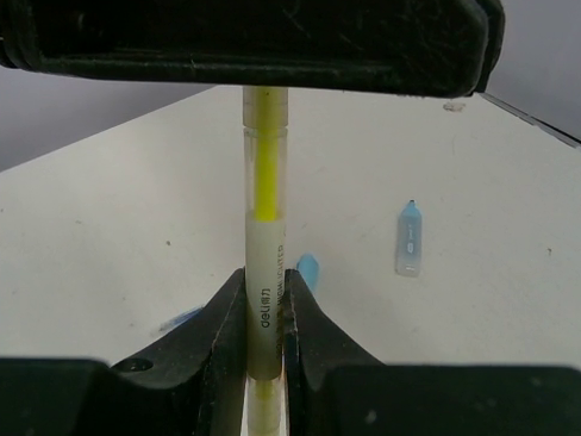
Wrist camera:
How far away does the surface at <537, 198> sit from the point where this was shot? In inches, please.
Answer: 21.3 in, roughly.
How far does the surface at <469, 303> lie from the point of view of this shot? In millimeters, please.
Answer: It's about 449 mm away.
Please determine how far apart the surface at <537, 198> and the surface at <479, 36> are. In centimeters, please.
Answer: My estimate is 53.6 cm.
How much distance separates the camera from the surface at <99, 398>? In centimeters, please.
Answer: 3.6 cm from the camera.
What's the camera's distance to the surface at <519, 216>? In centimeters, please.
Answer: The depth is 52.1 cm.
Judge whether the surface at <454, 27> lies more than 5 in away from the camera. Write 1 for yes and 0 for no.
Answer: 0
